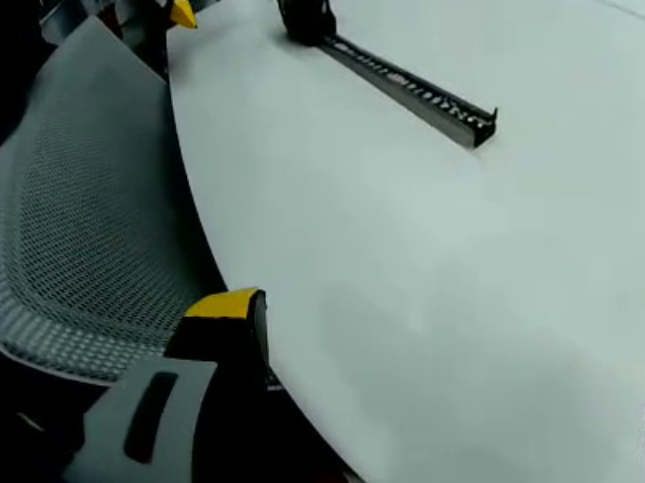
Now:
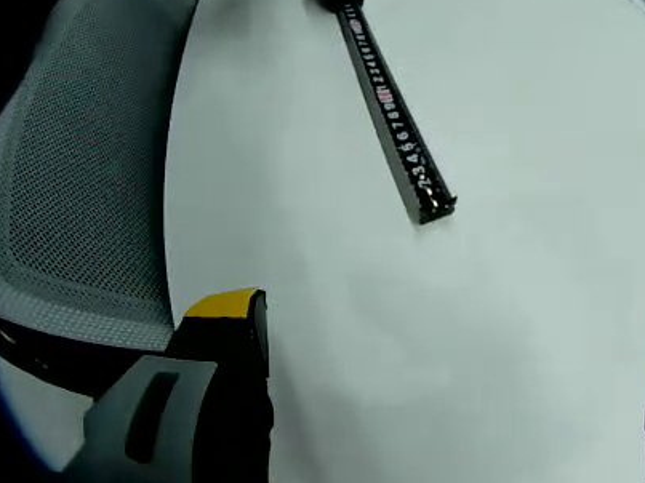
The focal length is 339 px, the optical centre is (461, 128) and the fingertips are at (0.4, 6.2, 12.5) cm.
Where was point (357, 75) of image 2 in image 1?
[364, 78]
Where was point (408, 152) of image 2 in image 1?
[439, 103]
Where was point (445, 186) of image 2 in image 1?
[482, 112]
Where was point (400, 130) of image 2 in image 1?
[423, 93]
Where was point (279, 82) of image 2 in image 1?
[285, 106]
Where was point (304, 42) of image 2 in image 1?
[298, 70]
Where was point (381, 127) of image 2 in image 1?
[406, 98]
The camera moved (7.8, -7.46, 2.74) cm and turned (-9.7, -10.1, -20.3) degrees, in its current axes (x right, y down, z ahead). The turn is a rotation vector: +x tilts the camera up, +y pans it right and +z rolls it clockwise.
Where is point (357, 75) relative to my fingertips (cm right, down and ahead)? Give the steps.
Same point in image 1: (364, 78)
Lens distortion: small
Without the rotation = (364, 78) rotated by (9.7, 10.1, 20.3) degrees = (456, 0)
Parallax in x = 456 - 357 = 99 px
Pixels from centre = 456 - 461 = -5 px
Depth = (focal length * move right - pixels from centre * move ahead) / parallax = (339 * 7.8 - (-5) * 2.74) / 99 = (2644.2 - (-13.7)) / 99 = 2657.9 / 99 = 26.8 cm
Right of the camera ≈ -8.6 cm
Down from the camera ≈ -4.3 cm
From the fingertips = (right, down, depth) - fingertips = (-8.6, -4.3, 26.8) - (0.4, 6.2, 12.5) = (-9.0, -10.5, 14.3) cm
Between the fingers? no
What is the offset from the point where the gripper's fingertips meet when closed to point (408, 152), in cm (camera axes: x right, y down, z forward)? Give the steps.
Same point in image 1: (439, 103)
Lens distortion: small
Without the rotation = (439, 103) rotated by (9.7, 10.1, 20.3) degrees = (519, 49)
Parallax in x = 519 - 408 = 111 px
Pixels from centre = 519 - 461 = 58 px
Depth = (focal length * move right - pixels from centre * move ahead) / parallax = (339 * 7.8 - 58 * 2.74) / 111 = (2644.2 - 158.92) / 111 = 2485.28 / 111 = 22.4 cm
Right of the camera = (x - centre x) * depth / focal length = (408 - 461) * 22.4 / 339 = -3.5 cm
Down from the camera = (y - centre y) * depth / focal length = (152 - 128) * 22.4 / 339 = 1.6 cm
From the fingertips = (right, down, depth) - fingertips = (-3.5, 1.6, 22.4) - (0.4, 6.2, 12.5) = (-3.9, -4.6, 9.9) cm
Between the fingers? no
